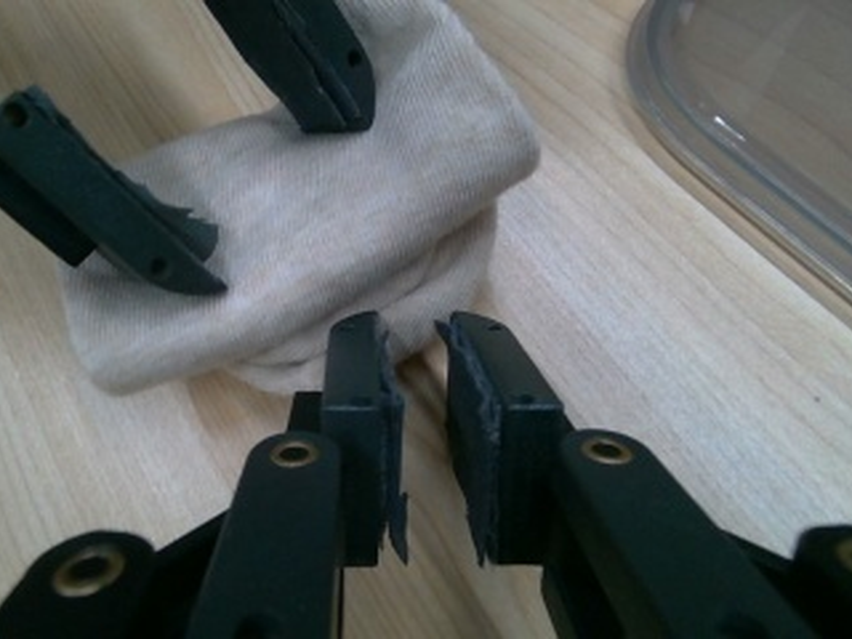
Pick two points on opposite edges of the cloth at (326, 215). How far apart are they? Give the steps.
Real span ≈ 8.6 cm
Endpoints: (101, 388), (503, 80)
Apparent span = √((503 − 101)² + (388 − 80)²) = 506 px
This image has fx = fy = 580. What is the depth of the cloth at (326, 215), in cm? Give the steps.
Depth = focal length × real span ÷ apparent span = 580 × 8.6 ÷ 506 = 9.9 cm
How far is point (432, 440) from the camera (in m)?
0.111
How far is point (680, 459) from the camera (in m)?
0.106
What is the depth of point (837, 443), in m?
0.104
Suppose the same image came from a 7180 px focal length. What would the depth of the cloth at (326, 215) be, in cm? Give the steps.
Depth = focal length × real span ÷ apparent span = 7180 × 8.6 ÷ 506 = 122.0 cm
